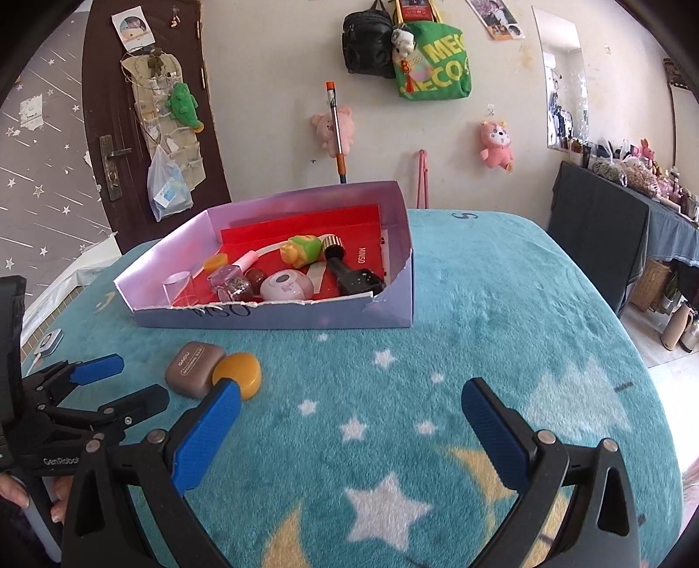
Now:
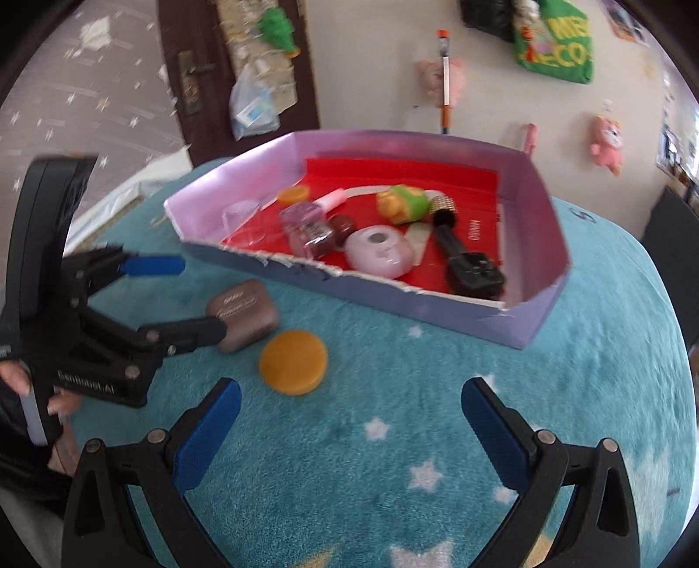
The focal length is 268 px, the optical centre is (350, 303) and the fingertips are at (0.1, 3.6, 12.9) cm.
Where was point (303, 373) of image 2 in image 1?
[244, 379]
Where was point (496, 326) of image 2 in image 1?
[379, 313]
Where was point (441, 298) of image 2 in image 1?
[328, 302]
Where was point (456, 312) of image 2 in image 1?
[346, 312]
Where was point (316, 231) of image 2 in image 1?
[236, 285]
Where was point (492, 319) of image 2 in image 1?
[371, 307]
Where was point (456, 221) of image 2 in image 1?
[345, 252]
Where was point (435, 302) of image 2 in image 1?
[329, 309]
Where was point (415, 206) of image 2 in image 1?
[310, 249]
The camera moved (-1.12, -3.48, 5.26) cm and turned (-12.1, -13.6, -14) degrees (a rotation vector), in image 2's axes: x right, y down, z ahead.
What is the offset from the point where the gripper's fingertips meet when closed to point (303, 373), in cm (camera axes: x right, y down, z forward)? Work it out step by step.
In image 1: (244, 379)
Lens distortion: small
Corrected for the turn = (244, 379) rotated by (12.1, 13.6, 14) degrees = (307, 300)
Shift in y = 300 − 373 = -73 px
Pixels from centre = 300 − 303 = -3 px
Depth = (focal length × move down − pixels from centre × move ahead) ÷ shift = (268 × (-3.48) − (-3) × 5.26) ÷ (-73) = (-932.64 − (-15.78)) ÷ (-73) = -916.86 ÷ (-73) = 12.6 cm
Right of the camera = (x − centre x) × depth ÷ focal length = (303 − 350) × 12.6 ÷ 268 = -2.2 cm
Down from the camera = (y − centre y) × depth ÷ focal length = (373 − 303) × 12.6 ÷ 268 = 3.3 cm
From the fingertips = (right, down, depth) − fingertips = (-2.2, 3.3, 12.6) − (0.1, 3.6, 12.9) = (-2.3, -0.3, -0.3) cm
Would closing now pinch that exact spot? maybe
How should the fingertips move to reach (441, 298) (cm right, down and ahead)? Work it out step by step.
In image 1: (328, 302)
Lens distortion: small
Corrected for the turn = (328, 302) rotated by (12.1, 13.6, 14) degrees = (400, 247)
Shift in y = 247 − 298 = -51 px
Pixels from centre = 247 − 303 = -56 px
Depth = (focal length × move down − pixels from centre × move ahead) ÷ shift = (268 × (-3.48) − (-56) × 5.26) ÷ (-51) = (-932.64 − (-294.56)) ÷ (-51) = -638.08 ÷ (-51) = 12.5 cm
Right of the camera ≈ 4.4 cm
Down from the camera ≈ -0.3 cm
From the fingertips = (right, down, depth) − fingertips = (4.4, -0.3, 12.5) − (0.1, 3.6, 12.9) = (4.3, -3.9, -0.4) cm
Would closing now pinch that exact spot? no
